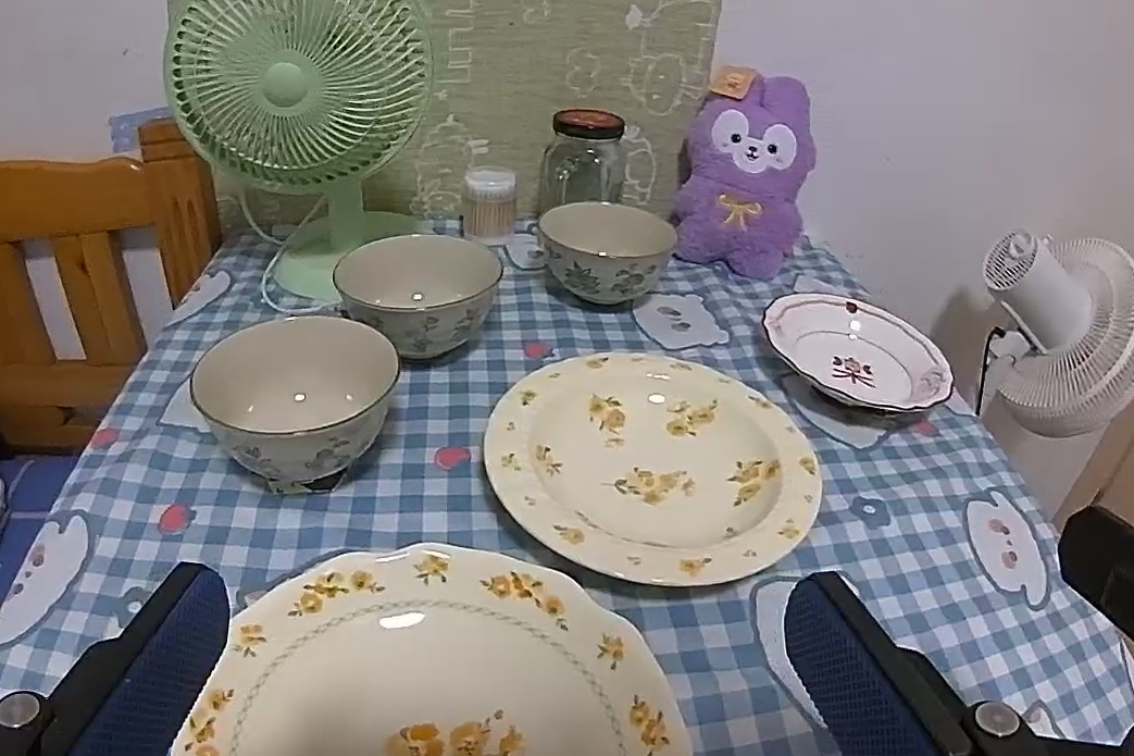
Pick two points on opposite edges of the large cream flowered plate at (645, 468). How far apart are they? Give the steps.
True span ~ 20.3 cm
Opposite edges: (488, 424), (816, 513)
Span in the image = sqrt((816 - 488)**2 + (513 - 424)**2) = 340 px
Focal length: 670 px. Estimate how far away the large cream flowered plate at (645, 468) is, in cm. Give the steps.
Depth = focal length * true span / span in the image = 670 * 20.3 / 340 = 40.0 cm
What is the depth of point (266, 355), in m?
0.416
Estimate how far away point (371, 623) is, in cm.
30.6
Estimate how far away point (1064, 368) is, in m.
0.634
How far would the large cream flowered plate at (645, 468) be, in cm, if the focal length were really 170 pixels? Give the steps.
Depth = focal length * true span / span in the image = 170 * 20.3 / 340 = 10.2 cm
